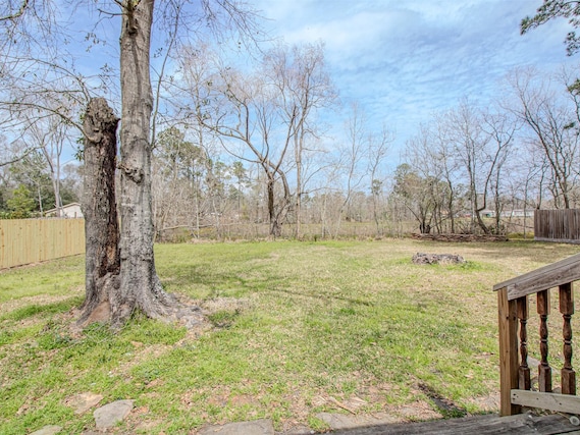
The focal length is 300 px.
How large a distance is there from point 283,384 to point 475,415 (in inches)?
48.6

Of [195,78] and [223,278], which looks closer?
[223,278]

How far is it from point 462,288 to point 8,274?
9580 mm

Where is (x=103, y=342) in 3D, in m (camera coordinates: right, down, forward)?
(-1.74, 1.17, 2.78)

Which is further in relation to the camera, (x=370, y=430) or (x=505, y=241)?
(x=505, y=241)

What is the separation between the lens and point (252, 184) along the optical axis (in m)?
19.9

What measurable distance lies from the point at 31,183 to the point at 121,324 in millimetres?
33704

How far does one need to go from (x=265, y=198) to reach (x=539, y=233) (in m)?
13.8

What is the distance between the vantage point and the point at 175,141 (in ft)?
46.6

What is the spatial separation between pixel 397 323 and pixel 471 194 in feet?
46.8

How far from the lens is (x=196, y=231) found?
15.7 metres

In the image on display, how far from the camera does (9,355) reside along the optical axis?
2.67m

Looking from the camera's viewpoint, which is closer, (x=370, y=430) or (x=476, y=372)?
(x=370, y=430)

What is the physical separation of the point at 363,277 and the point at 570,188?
553 inches

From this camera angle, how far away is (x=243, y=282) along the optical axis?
18.4 ft

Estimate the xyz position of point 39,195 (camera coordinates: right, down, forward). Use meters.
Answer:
(-22.50, -2.01, 26.83)

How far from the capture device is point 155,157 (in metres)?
15.1

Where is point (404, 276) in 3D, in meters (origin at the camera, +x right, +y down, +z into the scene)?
(2.31, 1.20, 6.00)

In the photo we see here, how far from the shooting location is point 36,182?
86.6ft

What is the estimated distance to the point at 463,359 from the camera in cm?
255

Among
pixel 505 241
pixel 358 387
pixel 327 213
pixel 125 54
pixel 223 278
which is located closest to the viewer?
pixel 358 387

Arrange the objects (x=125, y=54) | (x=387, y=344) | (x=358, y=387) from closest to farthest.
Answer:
1. (x=358, y=387)
2. (x=387, y=344)
3. (x=125, y=54)

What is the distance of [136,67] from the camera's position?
3.32 meters
